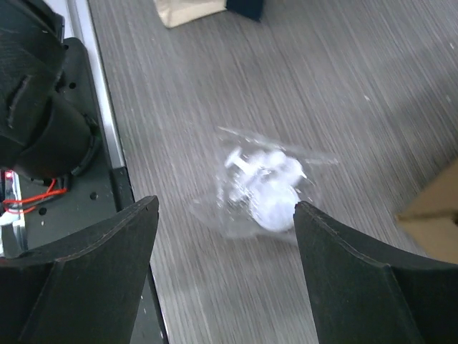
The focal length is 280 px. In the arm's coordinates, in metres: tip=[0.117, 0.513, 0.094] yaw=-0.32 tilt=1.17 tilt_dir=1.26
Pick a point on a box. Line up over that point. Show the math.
Box: pixel (430, 218)
Going straight down, the gripper lands at: (227, 221)
Offset right in the picture ≈ 0.132 m
Offset up in the picture ≈ -0.003 m
Picture right, in the arm's axes = (cos(yaw), sin(yaw)) = (cos(-0.32), sin(-0.32)) = (0.949, -0.315)
Picture up, in the arm's axes = (-sin(yaw), cos(yaw)) = (0.315, 0.949)
Move = offset right × picture right + offset up × picture up = 0.132 × (0.949, -0.315) + (-0.003) × (0.315, 0.949) = (0.124, -0.044) m
Target = tip + move = (0.117, 0.513) + (0.124, -0.044) = (0.241, 0.469) m
Length of the move = √(0.124² + (-0.044)²) = 0.132 m
Already lined up (within 0.02 m)? 0.132 ≥ 0.02, so no
